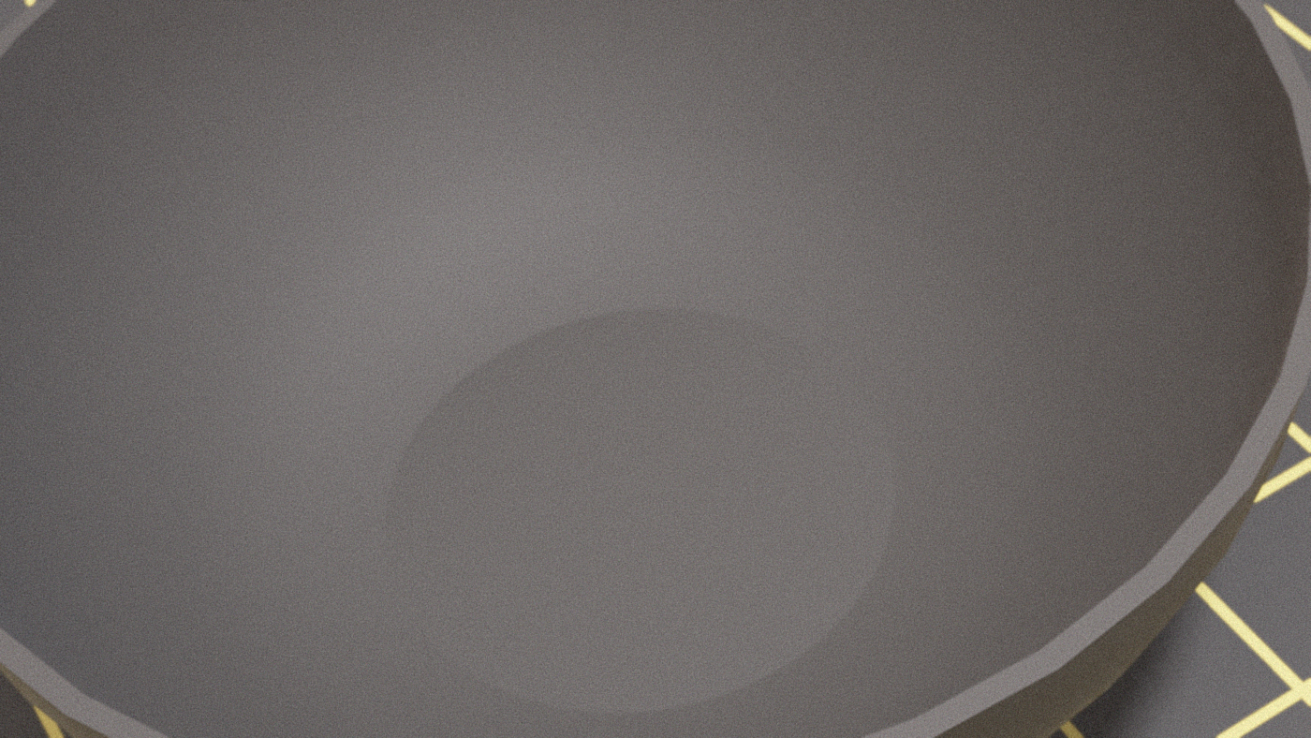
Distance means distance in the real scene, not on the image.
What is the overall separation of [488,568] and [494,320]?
4.8cm

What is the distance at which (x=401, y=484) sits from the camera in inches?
14.34

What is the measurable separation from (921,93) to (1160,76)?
0.04 meters

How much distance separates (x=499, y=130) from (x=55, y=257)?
0.249ft

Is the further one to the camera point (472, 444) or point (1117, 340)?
point (472, 444)

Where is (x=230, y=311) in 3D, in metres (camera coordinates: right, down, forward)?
(-0.065, -0.009, 0.371)

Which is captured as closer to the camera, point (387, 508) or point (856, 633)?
point (856, 633)

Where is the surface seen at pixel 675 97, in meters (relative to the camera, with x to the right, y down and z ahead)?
(0.003, -0.043, 0.390)

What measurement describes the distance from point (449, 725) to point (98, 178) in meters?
0.10

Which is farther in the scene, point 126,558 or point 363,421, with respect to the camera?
point 363,421

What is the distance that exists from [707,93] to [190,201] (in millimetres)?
83

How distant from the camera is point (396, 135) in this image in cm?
38.7

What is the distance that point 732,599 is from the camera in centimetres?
34.3

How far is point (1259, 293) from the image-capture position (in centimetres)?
31.4

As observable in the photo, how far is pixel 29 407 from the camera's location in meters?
0.34

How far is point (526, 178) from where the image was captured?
391mm

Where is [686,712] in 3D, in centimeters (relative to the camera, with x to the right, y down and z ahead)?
(0.4, 4.7, 33.1)

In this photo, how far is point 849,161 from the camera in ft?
1.25

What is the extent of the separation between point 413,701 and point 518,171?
0.10m

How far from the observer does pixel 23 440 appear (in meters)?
0.33

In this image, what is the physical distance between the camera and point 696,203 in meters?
0.39
